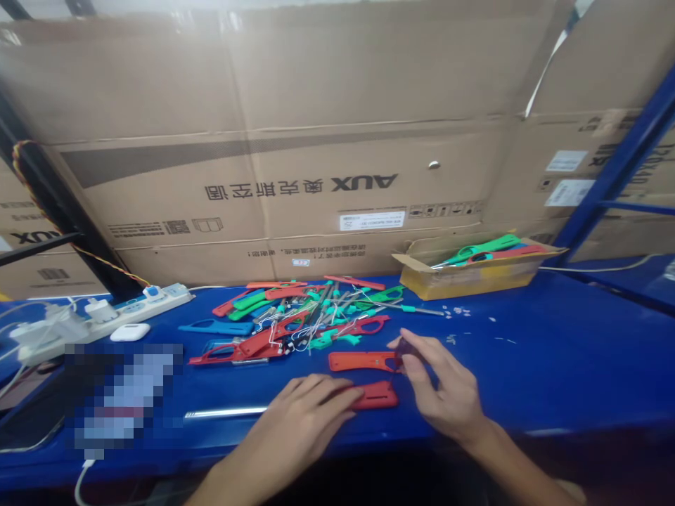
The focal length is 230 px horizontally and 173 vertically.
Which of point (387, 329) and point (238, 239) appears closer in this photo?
point (387, 329)

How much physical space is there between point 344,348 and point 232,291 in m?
0.319

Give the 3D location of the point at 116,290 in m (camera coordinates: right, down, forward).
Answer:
(-0.556, 0.125, 0.489)

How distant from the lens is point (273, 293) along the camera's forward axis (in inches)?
19.28

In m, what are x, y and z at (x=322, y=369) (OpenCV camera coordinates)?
(-0.025, 0.235, 0.343)

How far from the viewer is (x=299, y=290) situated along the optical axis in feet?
1.709

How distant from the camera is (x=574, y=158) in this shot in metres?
0.547

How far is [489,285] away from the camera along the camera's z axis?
0.542 metres

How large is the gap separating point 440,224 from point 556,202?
282 mm

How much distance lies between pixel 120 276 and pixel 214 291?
0.233 m

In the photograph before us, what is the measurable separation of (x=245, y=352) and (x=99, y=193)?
487mm

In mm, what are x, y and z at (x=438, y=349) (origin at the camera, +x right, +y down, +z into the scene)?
(99, 130, 248)

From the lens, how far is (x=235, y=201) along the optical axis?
1.431 feet

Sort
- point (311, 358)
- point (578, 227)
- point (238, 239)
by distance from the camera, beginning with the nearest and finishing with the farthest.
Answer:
point (311, 358) < point (238, 239) < point (578, 227)

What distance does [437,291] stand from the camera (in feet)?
1.700

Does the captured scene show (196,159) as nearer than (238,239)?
Yes

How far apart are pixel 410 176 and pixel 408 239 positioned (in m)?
0.191

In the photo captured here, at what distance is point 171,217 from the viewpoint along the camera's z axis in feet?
1.413

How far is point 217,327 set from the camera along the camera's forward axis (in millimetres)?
409

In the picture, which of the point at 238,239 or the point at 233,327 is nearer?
the point at 233,327

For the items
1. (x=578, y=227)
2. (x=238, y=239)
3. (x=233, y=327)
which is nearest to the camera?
(x=233, y=327)

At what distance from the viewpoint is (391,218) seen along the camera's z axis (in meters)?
0.529

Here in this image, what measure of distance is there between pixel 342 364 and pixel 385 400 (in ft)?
0.256
